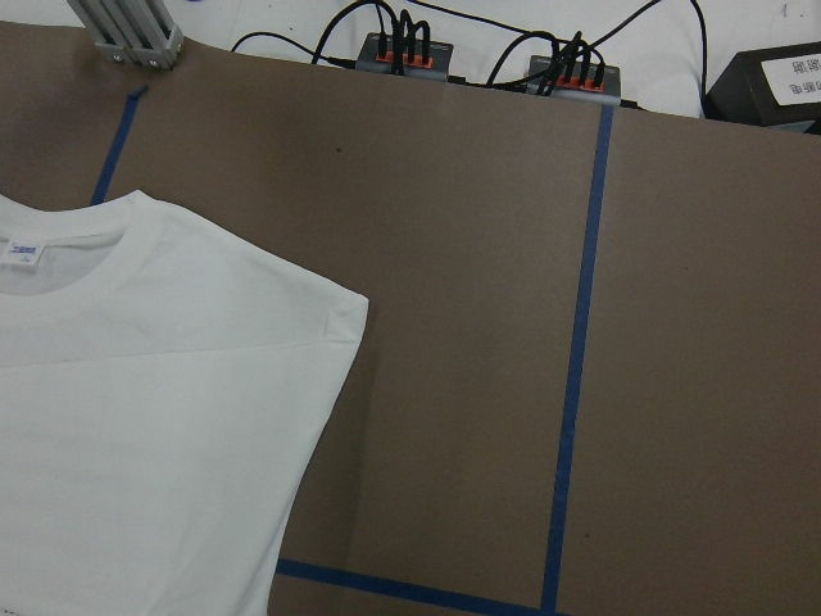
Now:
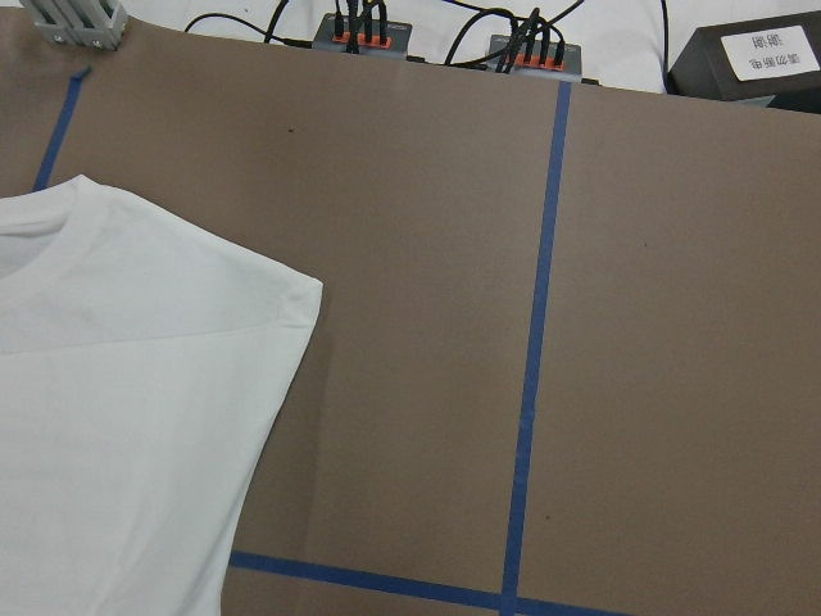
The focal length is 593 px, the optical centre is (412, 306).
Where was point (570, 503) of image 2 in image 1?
[609, 522]
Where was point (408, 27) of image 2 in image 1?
[450, 47]
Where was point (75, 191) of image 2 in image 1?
[131, 206]
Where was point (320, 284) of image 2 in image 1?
[366, 300]
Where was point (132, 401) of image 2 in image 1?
[184, 409]
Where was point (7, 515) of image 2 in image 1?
[64, 517]
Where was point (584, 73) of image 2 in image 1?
[623, 95]
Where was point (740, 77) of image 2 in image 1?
[780, 102]
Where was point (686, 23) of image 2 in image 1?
[724, 45]
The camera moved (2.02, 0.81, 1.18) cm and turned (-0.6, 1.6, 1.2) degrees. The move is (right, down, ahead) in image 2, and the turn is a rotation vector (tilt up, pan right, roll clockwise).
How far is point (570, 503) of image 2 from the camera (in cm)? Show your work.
In image 1: (609, 522)
Lens distortion: small
Corrected for the turn = (609, 522) rotated by (0.6, -1.6, -1.2) degrees = (594, 509)
Disparity in x = 594 - 570 = 24 px
Pixels from centre = 594 - 412 = 182 px
Depth = (focal length * move right - pixels from centre * move ahead) / disparity = (593 * 2.02 - 182 * 1.18) / 24 = (1197.86 - 214.76) / 24 = 983.1 / 24 = 41.0 cm
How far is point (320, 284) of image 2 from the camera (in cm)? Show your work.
In image 1: (366, 300)
Lens distortion: small
Corrected for the turn = (366, 300) rotated by (0.6, -1.6, -1.2) degrees = (349, 295)
Disparity in x = 349 - 320 = 29 px
Pixels from centre = 349 - 412 = -63 px
Depth = (focal length * move right - pixels from centre * move ahead) / disparity = (593 * 2.02 - (-63) * 1.18) / 29 = (1197.86 - (-74.34)) / 29 = 1272.2 / 29 = 43.9 cm
